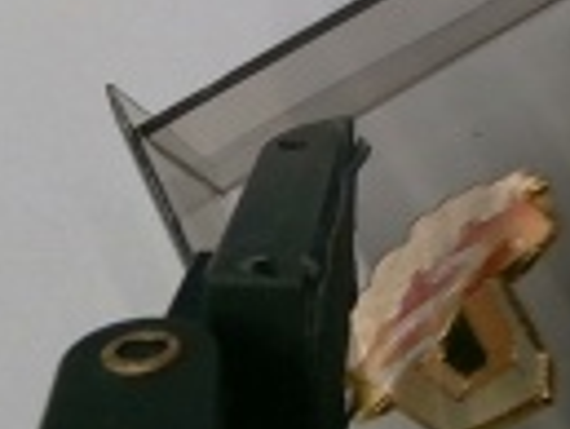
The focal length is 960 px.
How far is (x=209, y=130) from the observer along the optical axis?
105 millimetres

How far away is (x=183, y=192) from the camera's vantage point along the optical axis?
10.4 cm

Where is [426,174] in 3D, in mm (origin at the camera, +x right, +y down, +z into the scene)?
(25, -7, 170)

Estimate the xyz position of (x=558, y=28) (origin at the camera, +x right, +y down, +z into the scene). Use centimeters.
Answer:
(5.1, -3.4, 17.1)

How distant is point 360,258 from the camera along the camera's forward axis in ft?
0.553

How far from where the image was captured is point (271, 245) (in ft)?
0.251

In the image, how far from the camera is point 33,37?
19.7 centimetres

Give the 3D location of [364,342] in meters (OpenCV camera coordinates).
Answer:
(0.009, 0.014, 0.111)

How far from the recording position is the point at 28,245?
0.185m

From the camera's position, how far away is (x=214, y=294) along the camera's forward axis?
72mm

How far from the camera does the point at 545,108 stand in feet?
0.549

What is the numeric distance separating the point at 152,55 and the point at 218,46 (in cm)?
1.3

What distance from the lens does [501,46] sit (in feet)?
0.566
